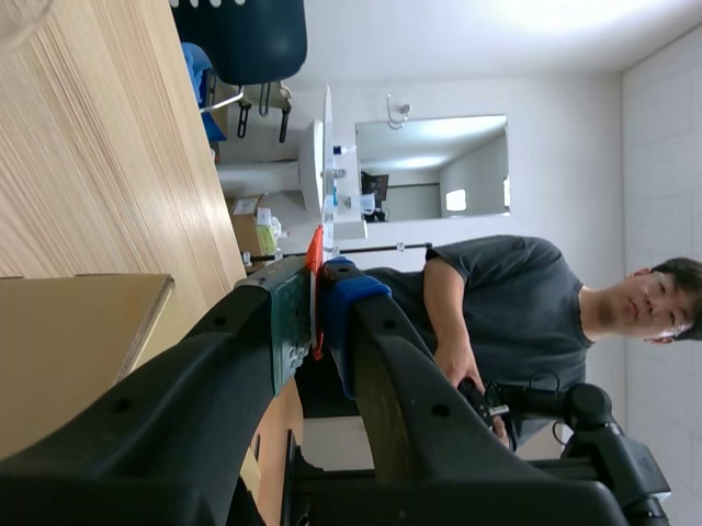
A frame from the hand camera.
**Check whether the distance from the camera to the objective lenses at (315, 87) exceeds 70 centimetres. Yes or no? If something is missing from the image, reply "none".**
none

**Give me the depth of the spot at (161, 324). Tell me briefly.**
About 15.1 centimetres.

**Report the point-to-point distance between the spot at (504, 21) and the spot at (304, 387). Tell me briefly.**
About 170.8 centimetres, straight-line.

